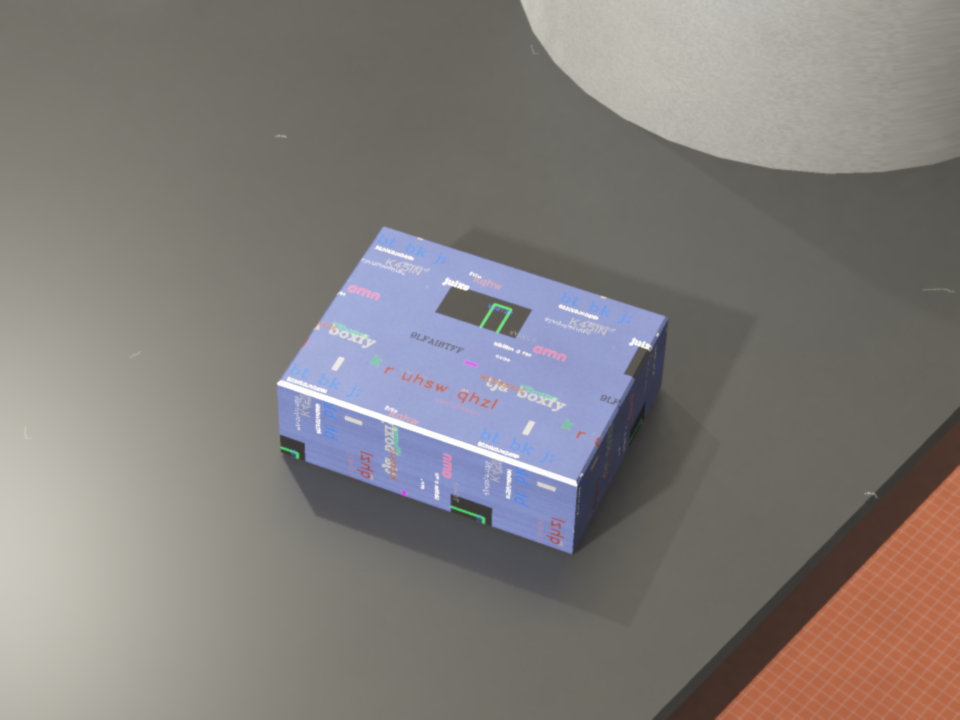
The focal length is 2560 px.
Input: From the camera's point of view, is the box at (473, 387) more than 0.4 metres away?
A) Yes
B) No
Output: A) Yes
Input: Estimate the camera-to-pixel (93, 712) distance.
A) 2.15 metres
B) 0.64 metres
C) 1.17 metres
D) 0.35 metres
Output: B) 0.64 metres
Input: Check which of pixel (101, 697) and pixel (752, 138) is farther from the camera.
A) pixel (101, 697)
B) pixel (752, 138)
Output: B) pixel (752, 138)
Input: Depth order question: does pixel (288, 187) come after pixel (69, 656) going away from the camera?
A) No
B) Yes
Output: B) Yes
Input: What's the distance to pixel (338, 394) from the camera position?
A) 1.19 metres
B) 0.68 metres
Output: B) 0.68 metres
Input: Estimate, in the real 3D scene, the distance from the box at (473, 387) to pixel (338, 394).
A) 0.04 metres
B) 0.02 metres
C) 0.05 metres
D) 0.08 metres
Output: A) 0.04 metres
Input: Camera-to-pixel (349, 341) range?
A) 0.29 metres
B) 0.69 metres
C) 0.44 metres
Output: B) 0.69 metres
